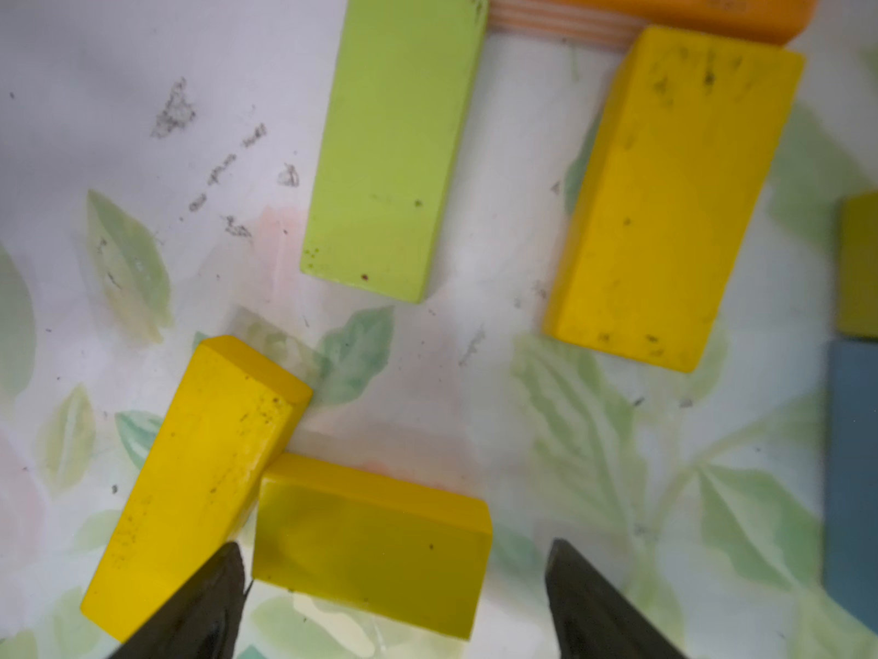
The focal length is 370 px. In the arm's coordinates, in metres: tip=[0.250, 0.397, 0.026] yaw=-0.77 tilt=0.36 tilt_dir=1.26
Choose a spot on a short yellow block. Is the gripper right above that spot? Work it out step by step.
Short yellow block: at (372, 547)
Where the gripper would land: (396, 552)
Gap right in the picture ~ -0.006 m
Gap up in the picture ~ 0.002 m
Picture right, in the arm's axes = (cos(yaw), sin(yaw)) = (cos(-0.77), sin(-0.77)) = (0.718, -0.696)
Picture up, in the arm's axes = (-sin(yaw), cos(yaw)) = (0.696, 0.718)
Move = gap right * picture right + gap up * picture up = -0.006 * (0.718, -0.696) + 0.002 * (0.696, 0.718) = (-0.003, 0.006) m
Target = tip + move = (0.250, 0.397) + (-0.003, 0.006) = (0.247, 0.403) m
Distance to move = sqrt((-0.003)**2 + 0.006**2) = 0.007 m
Lined up (within 0.02 m)? 0.007 < 0.02, so yes
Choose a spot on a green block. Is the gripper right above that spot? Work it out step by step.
Green block: at (389, 142)
Where the gripper would land: (396, 552)
Gap right in the picture ~ -0.002 m
Gap up in the picture ~ 0.093 m
Picture right, in the arm's axes = (cos(yaw), sin(yaw)) = (cos(-0.77), sin(-0.77)) = (0.718, -0.696)
Picture up, in the arm's axes = (-sin(yaw), cos(yaw)) = (0.696, 0.718)
Move = gap right * picture right + gap up * picture up = -0.002 * (0.718, -0.696) + 0.093 * (0.696, 0.718) = (0.063, 0.068) m
Target = tip + move = (0.250, 0.397) + (0.063, 0.068) = (0.313, 0.465) m
Distance to move = sqrt(0.063**2 + 0.068**2) = 0.093 m
Lined up (within 0.02 m)? 0.093 >= 0.02, so no
